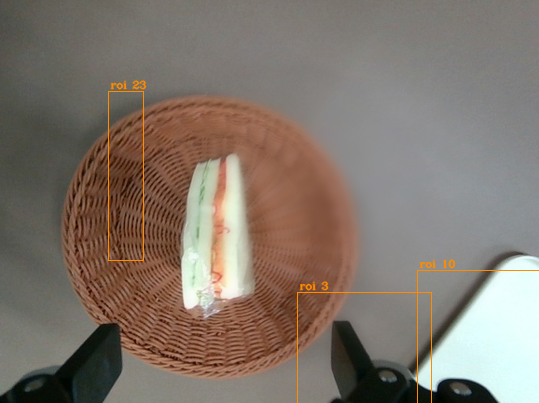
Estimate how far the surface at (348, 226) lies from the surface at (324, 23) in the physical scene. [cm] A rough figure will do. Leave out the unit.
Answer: 21
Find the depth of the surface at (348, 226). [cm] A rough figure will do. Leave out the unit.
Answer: 35
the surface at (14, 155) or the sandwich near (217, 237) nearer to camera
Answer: sandwich near (217, 237)
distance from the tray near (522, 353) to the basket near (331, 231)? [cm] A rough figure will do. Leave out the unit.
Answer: 30
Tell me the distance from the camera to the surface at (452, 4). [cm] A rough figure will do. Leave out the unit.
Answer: 36
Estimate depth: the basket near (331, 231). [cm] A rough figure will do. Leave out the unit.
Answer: 37
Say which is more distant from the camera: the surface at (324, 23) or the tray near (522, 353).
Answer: tray near (522, 353)
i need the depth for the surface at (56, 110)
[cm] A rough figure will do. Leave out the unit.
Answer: 39
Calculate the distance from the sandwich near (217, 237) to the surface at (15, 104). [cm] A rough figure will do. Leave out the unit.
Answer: 27
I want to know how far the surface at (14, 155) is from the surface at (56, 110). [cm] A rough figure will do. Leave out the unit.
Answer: 7
